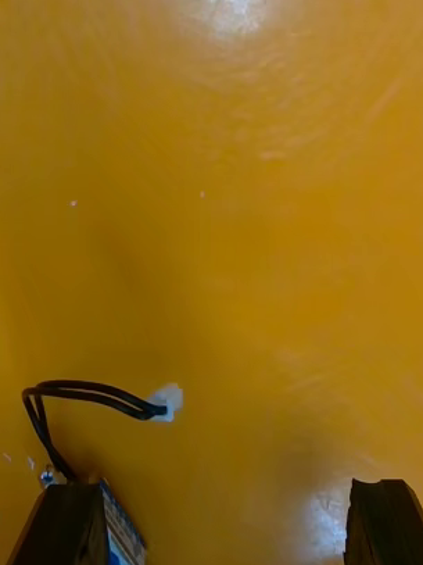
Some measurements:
What is the depth value of the yellow plastic bin at (x=326, y=160), in cm? Round it. Spell it out. Answer: thirteen centimetres
what's the real distance the yellow plastic bin at (x=326, y=160) to the spot at (x=103, y=110)
In cm, please. Round it. Spell it out. Answer: five centimetres
For this image, determine the depth of the spot at (x=107, y=364). In cm, please. Round it. Spell it out. Answer: fourteen centimetres
the spot at (x=376, y=414) vs the spot at (x=103, y=110), which is further away Answer: the spot at (x=376, y=414)
Is the distance from the camera to the spot at (x=29, y=483) smaller than the distance from the camera to the spot at (x=101, y=43)? Yes or no? Answer: no
How far is the spot at (x=376, y=414) away from the spot at (x=29, y=483), in cm? Round it. Spell it out. Answer: ten centimetres
Looking at this photo, what's the depth of the spot at (x=125, y=142), in cm? Round it. Spell it out. Answer: twelve centimetres
